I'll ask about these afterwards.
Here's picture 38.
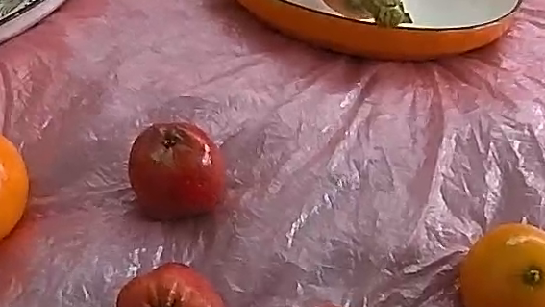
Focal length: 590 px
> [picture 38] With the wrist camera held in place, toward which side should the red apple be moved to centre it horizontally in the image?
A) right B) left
A
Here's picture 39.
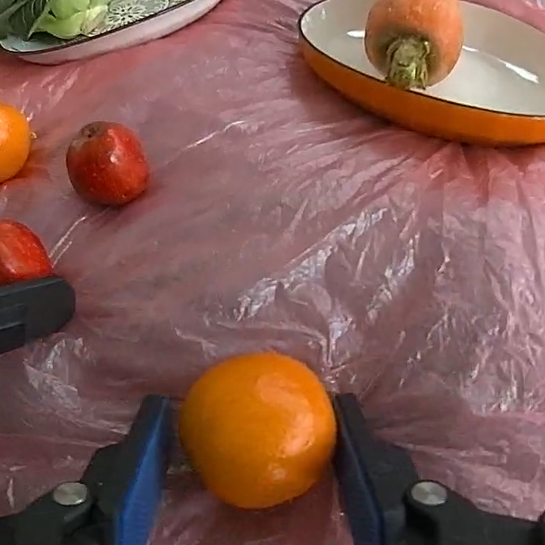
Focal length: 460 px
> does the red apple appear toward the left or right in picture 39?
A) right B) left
B
